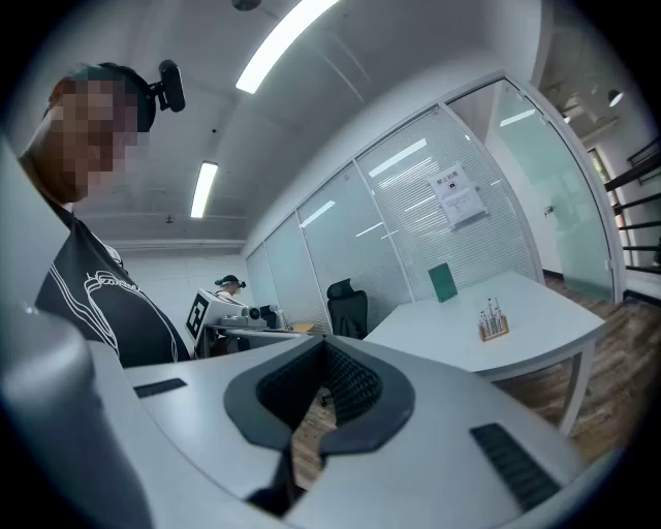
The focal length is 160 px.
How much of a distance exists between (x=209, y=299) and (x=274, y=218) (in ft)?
9.101

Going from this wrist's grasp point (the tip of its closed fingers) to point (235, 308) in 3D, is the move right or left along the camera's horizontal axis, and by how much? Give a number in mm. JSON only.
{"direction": "left", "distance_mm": 130}

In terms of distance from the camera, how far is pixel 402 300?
1.391 meters

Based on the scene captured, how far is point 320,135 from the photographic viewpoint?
6.245 ft

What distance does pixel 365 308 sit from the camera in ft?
4.437

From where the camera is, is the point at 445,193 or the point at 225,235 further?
the point at 225,235

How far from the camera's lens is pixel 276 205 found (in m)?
2.617

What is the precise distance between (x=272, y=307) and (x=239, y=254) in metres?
2.038

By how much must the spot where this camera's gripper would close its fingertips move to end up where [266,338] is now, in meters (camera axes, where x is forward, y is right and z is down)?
(0.038, -0.058, 0.026)

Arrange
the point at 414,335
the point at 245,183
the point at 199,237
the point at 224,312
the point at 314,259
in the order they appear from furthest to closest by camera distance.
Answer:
the point at 199,237, the point at 245,183, the point at 314,259, the point at 414,335, the point at 224,312

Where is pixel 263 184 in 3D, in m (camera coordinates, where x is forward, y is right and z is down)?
(2.882, -1.359, -1.596)

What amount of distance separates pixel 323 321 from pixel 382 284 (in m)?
1.001

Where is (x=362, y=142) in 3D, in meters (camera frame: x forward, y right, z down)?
(1.538, 0.377, -1.399)

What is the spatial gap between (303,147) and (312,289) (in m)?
2.217

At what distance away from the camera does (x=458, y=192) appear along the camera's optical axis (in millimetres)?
1004

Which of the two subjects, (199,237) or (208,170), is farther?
(199,237)

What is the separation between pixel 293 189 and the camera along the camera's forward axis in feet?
7.548

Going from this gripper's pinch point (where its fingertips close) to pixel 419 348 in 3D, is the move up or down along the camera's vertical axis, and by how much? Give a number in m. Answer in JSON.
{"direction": "down", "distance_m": 0.317}

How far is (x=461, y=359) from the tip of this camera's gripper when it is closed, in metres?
0.569

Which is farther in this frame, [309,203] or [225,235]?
[225,235]

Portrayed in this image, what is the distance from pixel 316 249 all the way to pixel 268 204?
1.586 metres

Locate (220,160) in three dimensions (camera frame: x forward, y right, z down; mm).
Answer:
(2104, -1908, -1767)

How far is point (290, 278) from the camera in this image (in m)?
2.446

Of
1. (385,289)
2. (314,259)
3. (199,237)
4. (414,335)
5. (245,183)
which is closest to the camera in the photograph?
(414,335)

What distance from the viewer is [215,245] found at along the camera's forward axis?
309.7 cm

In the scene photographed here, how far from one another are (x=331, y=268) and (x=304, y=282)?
0.556m

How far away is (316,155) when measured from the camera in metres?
1.976
